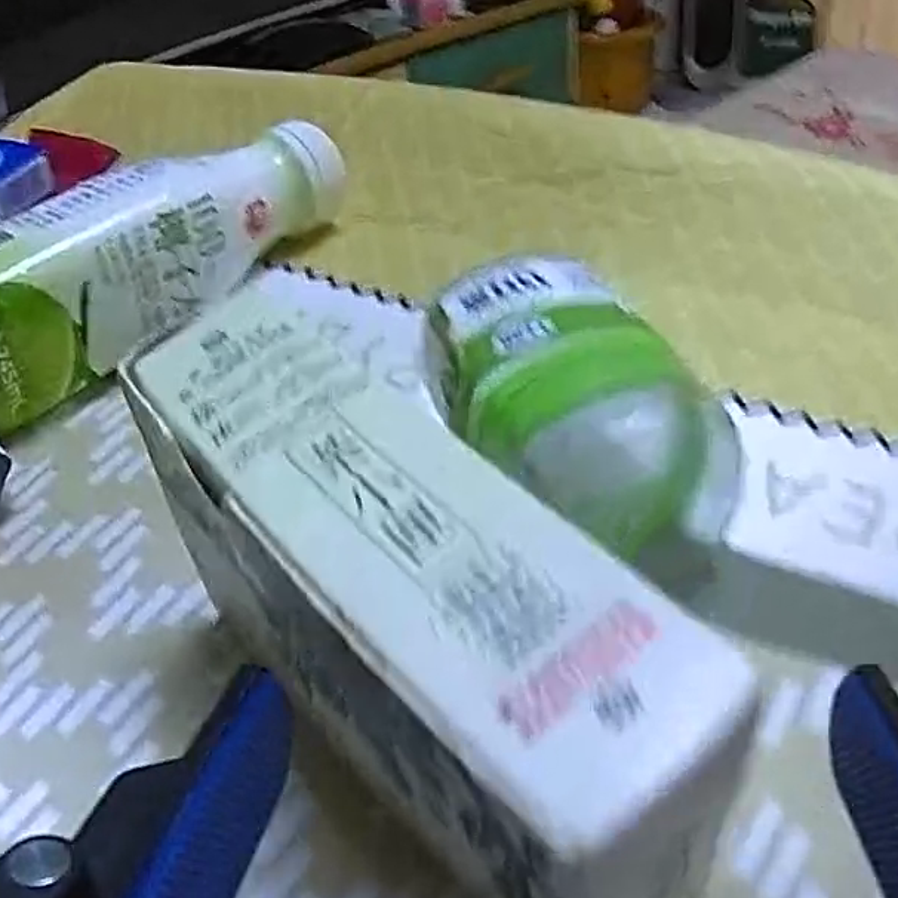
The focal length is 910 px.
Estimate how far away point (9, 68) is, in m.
1.333
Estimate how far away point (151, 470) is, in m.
0.236
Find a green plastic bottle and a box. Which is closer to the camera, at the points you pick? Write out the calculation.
Green plastic bottle: at (554, 378), depth ≈ 18.6 cm
Box: at (538, 712), depth ≈ 10.1 cm
Comparison: 10.1 < 18.6
Answer: box
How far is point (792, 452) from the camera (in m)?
0.235
